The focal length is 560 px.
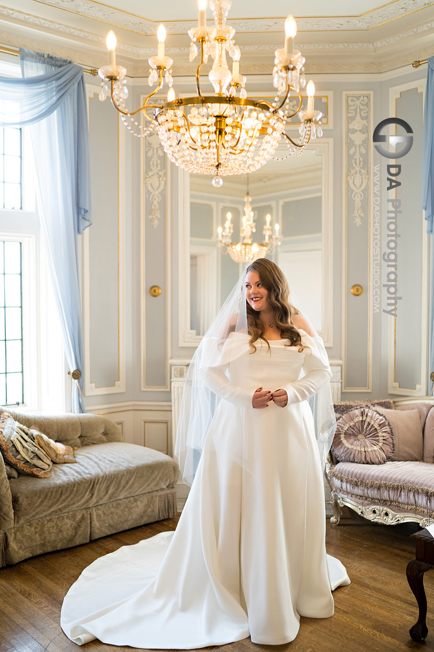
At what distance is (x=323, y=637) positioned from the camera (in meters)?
2.51

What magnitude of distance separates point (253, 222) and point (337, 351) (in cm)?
137

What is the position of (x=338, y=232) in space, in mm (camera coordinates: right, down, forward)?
(1050, -807, 4855)

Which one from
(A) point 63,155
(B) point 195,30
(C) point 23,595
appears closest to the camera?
(B) point 195,30

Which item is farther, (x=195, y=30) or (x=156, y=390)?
(x=156, y=390)

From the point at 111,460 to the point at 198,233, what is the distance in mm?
2131

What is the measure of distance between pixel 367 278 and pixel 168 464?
7.52 ft

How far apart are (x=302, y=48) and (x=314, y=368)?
10.3 feet

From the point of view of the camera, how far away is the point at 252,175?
5016 millimetres

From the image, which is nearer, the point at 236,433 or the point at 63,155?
the point at 236,433

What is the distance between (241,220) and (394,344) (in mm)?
1719

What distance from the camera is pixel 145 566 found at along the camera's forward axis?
318 cm

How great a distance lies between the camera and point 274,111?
9.12 ft

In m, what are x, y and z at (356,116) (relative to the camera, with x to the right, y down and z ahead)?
(1.20, -1.79, 4.79)

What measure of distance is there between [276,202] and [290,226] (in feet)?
0.84

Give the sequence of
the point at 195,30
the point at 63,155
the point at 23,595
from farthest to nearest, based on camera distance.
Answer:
the point at 63,155 > the point at 23,595 > the point at 195,30

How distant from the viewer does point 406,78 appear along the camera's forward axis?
4.60 meters

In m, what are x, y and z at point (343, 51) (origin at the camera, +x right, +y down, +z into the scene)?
(1.05, -2.28, 4.66)

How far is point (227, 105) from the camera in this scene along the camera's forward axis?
2.70m

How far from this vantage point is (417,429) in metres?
4.00

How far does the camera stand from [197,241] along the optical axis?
4.98 meters

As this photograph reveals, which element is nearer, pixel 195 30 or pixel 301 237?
pixel 195 30

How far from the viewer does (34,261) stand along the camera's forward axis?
462 centimetres
